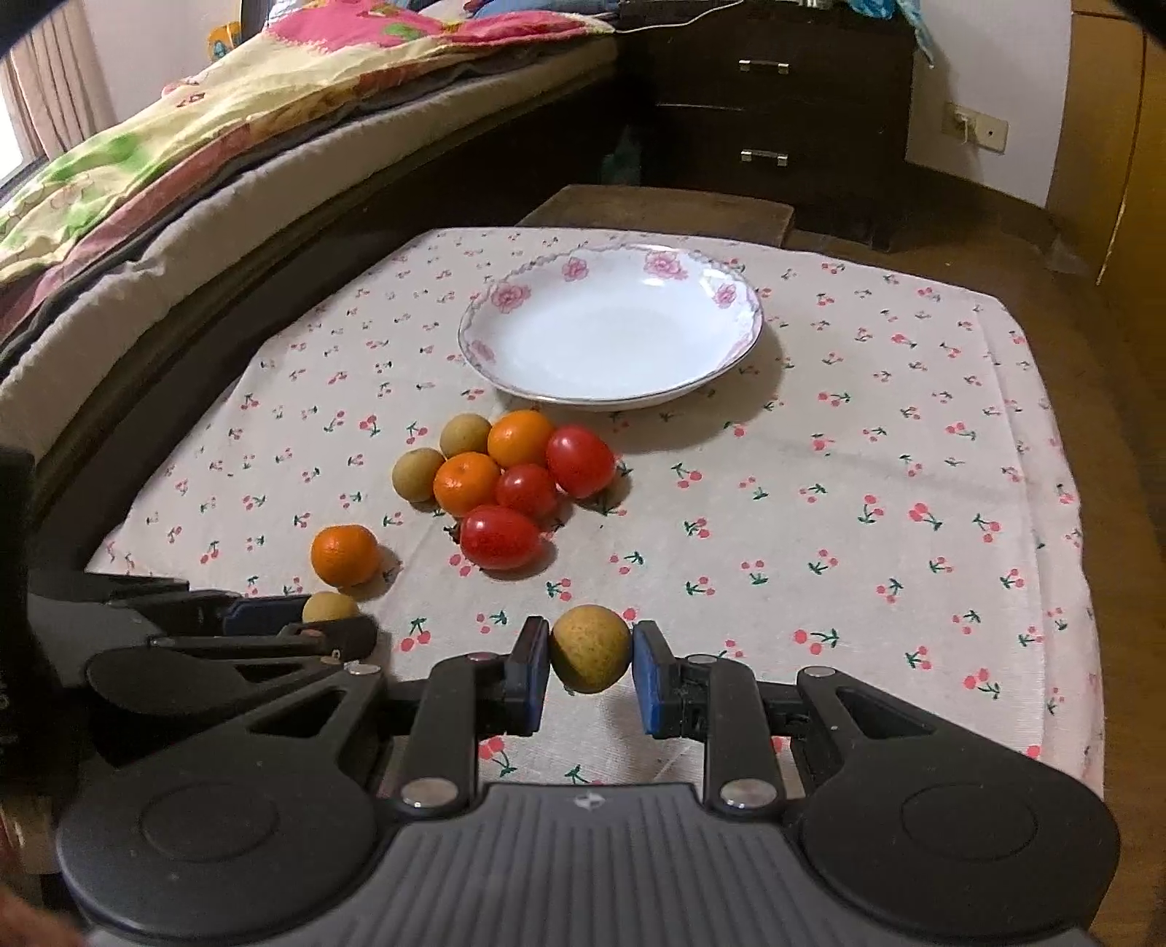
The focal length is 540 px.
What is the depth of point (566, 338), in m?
0.353
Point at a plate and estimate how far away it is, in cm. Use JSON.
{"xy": [511, 358], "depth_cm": 33.8}
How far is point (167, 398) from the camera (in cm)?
33.3
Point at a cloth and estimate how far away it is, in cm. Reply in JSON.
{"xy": [912, 474], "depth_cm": 25.2}
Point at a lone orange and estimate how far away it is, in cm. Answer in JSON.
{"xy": [345, 556], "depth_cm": 23.8}
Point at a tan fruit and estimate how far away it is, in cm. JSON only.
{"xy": [591, 649], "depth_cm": 13.5}
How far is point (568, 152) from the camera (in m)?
0.791
